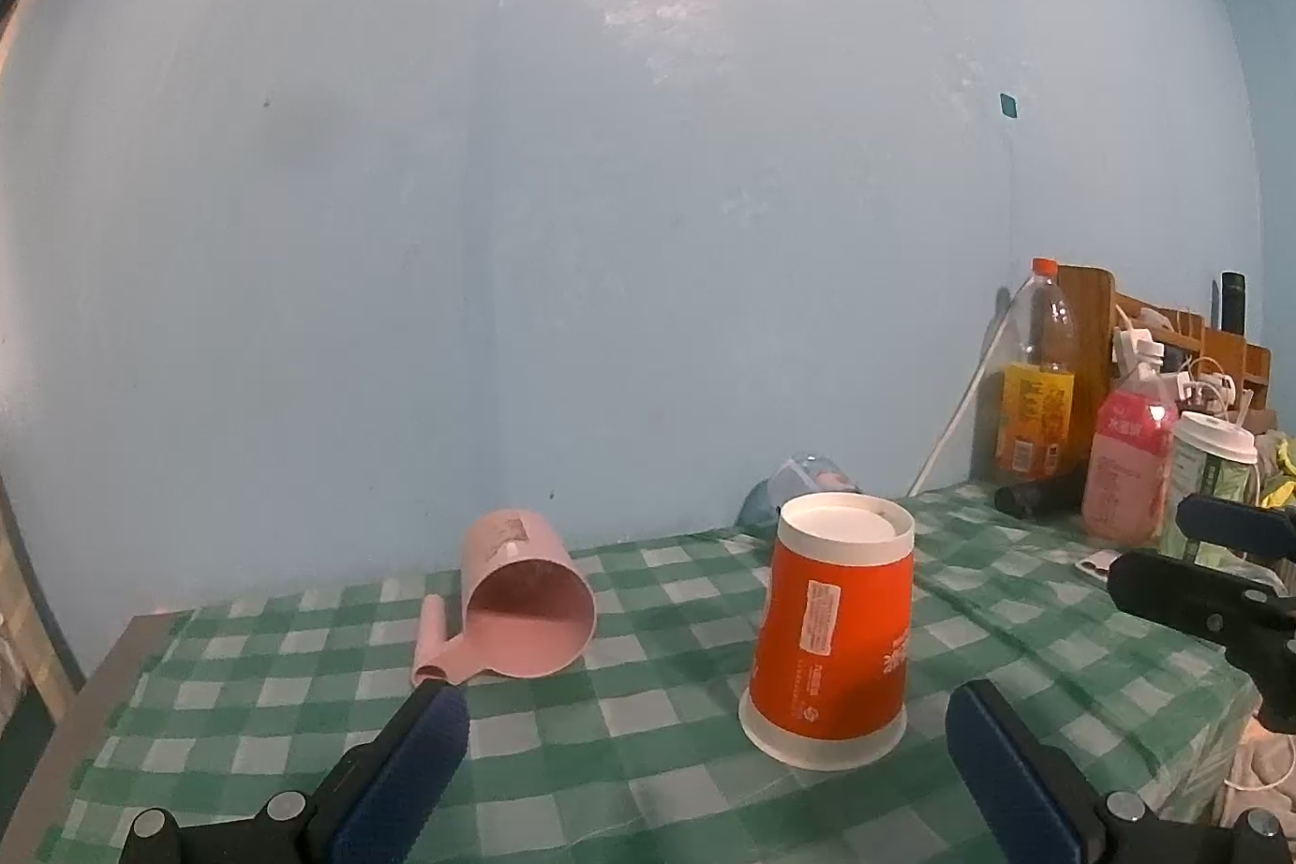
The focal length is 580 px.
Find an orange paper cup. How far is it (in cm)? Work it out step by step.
Location: (825, 701)
Opposite edges: (761, 628), (908, 635)
Apparent size = √((908 - 761)² + (635 - 628)²) = 147 px
Real size ≈ 6.2 cm
Depth = focal length · real size / apparent size = 580 · 6.2 / 147 = 24.5 cm
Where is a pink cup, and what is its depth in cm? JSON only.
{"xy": [528, 603], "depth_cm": 35.8}
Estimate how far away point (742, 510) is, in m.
0.525
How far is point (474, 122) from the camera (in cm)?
32.8
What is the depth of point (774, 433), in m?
0.513
